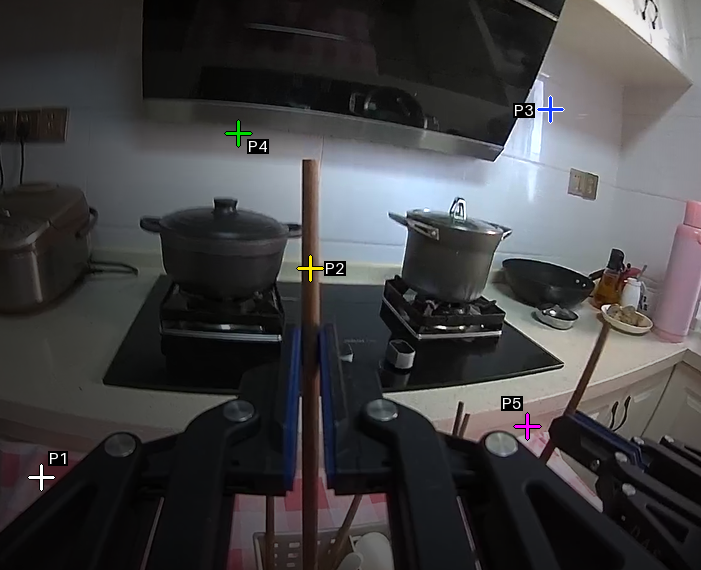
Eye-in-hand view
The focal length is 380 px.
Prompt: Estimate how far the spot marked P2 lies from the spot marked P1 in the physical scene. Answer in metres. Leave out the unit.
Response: 0.511

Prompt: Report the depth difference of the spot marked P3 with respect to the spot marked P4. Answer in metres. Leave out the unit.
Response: 0.212

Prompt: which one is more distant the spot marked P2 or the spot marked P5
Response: spot marked P5

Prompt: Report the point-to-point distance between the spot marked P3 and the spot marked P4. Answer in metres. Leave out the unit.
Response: 1.003

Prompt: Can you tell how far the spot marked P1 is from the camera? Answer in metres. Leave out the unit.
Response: 0.339

